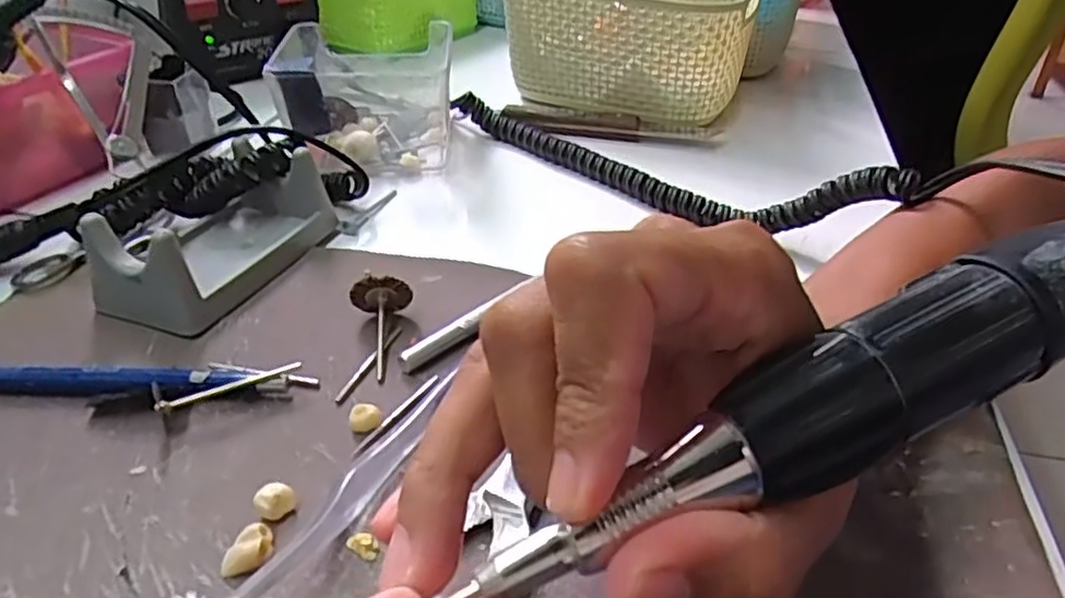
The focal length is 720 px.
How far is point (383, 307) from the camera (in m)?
0.269
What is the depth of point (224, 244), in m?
0.299
